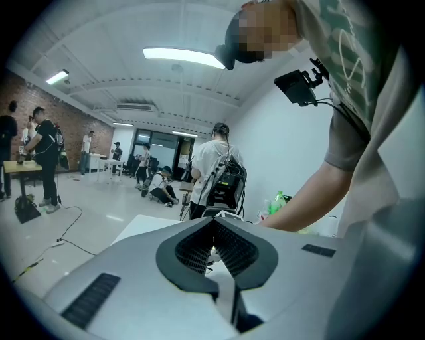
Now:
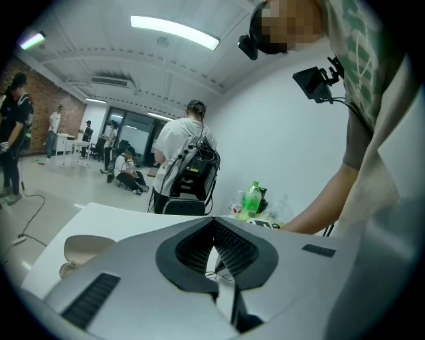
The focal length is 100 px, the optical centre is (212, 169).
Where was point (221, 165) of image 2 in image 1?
[247, 178]
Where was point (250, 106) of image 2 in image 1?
[267, 116]
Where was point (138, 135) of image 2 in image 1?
[165, 152]
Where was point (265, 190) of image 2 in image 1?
[289, 197]
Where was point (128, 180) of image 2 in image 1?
[160, 194]
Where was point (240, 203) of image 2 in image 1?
[266, 211]
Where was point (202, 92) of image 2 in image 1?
[219, 107]
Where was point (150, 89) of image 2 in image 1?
[172, 111]
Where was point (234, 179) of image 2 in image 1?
[260, 189]
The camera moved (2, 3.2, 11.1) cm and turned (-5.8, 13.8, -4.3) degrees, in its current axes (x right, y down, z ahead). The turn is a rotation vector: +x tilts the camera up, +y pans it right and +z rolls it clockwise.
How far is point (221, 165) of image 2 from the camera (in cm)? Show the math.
Same point in image 1: (247, 178)
Lens distortion: small
Without the rotation = (247, 178) rotated by (5.8, -13.8, 4.3) degrees = (221, 169)
Parallax in y = 169 - 165 = 4 px, too small to triangulate
Depth ≈ 155.6 cm
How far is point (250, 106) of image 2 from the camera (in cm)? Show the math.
Same point in image 1: (267, 116)
Lens distortion: too large to triangulate
Depth ≈ 123.3 cm
